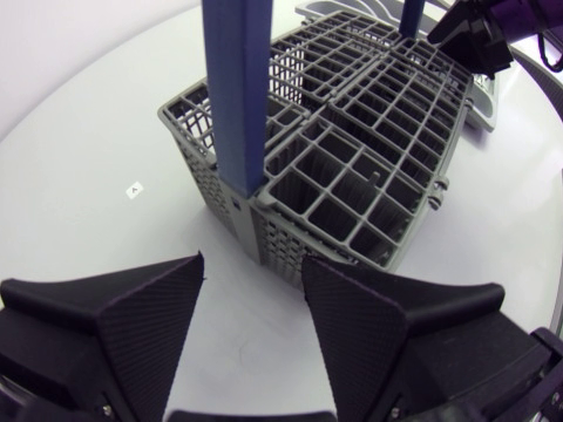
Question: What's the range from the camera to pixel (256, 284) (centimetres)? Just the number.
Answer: 21.1

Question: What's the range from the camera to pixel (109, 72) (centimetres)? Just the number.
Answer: 35.2

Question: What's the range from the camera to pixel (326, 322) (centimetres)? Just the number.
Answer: 8.7

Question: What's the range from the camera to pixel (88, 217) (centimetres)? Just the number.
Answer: 23.0

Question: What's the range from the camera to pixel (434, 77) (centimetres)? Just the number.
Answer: 16.5

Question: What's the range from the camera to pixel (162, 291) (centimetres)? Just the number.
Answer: 6.8

